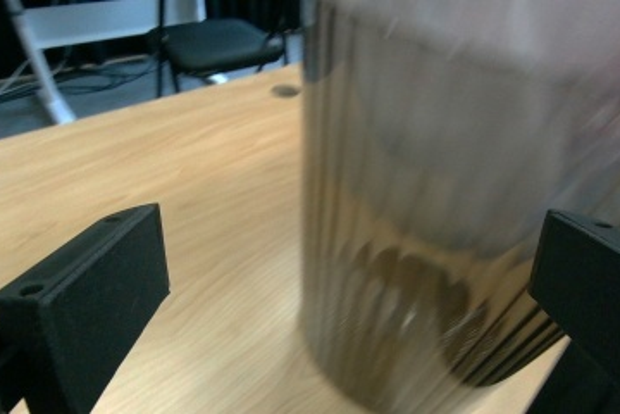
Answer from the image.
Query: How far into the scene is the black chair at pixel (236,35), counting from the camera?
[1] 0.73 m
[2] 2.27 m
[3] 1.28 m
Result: [3]
